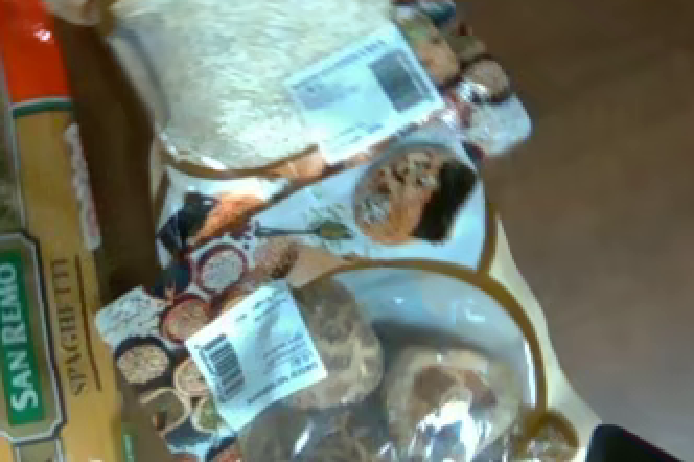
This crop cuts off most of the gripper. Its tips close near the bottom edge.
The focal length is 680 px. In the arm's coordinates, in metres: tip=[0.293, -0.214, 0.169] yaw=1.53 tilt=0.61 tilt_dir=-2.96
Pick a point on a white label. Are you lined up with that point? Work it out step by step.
White label: pixel (251, 350)
Going straight down, the gripper lands at: (314, 379)
Offset right in the picture ≈ -0.023 m
Offset up in the picture ≈ 0.009 m
Picture right, in the arm's axes = (cos(yaw), sin(yaw)) = (cos(1.53), sin(1.53)) = (0.041, 0.999)
Picture up, in the arm's axes = (-sin(yaw), cos(yaw)) = (-0.999, 0.041)
Move = offset right · picture right + offset up · picture up = -0.023 · (0.041, 0.999) + 0.009 · (-0.999, 0.041) = (-0.010, -0.023) m
Target = tip + move = (0.293, -0.214) + (-0.010, -0.023) = (0.283, -0.237) m
Length of the move = √((-0.010)² + (-0.023)²) = 0.025 m
Lined up (within 0.02 m)? 0.025 ≥ 0.02, so no
